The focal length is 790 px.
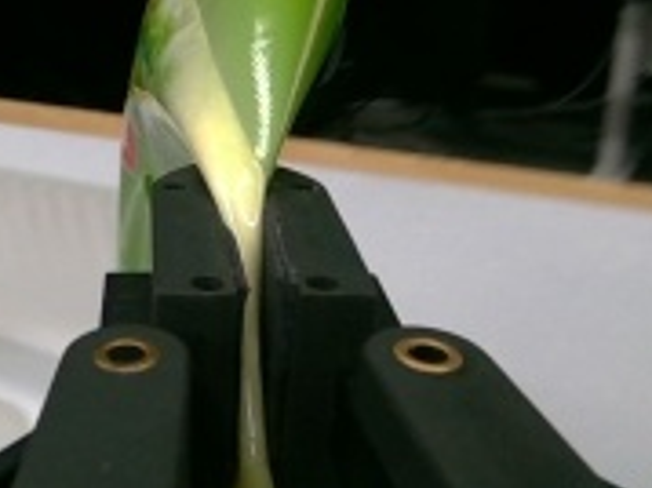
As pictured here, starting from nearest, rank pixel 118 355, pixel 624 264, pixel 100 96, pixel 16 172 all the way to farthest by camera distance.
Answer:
pixel 118 355, pixel 16 172, pixel 624 264, pixel 100 96

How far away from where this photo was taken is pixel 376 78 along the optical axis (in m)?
1.870

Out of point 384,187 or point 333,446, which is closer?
point 333,446

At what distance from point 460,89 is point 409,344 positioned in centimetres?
171.3

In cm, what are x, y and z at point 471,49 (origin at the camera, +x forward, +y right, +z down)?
(166.7, 28.4, -39.5)

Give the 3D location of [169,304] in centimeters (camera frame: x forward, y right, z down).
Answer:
(7.9, -1.6, 0.6)

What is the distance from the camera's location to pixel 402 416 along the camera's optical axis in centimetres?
6.7

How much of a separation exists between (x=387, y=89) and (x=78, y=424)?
1.848m

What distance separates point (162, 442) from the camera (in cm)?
6.1

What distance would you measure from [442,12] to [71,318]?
1.449m

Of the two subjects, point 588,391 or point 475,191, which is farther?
point 475,191

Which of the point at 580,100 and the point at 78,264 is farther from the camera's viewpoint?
the point at 580,100

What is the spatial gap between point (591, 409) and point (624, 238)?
12.5 cm

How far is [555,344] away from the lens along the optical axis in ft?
1.193

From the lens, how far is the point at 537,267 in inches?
16.16

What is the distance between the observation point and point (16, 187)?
33.0 centimetres

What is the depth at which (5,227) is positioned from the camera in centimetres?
34.3

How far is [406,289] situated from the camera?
397mm

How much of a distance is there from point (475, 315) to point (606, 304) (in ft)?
0.186

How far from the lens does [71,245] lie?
0.330m

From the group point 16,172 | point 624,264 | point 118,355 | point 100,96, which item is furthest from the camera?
point 100,96

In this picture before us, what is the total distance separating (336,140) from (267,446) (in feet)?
6.098

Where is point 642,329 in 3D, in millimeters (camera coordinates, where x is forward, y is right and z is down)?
(371, 130, 35)
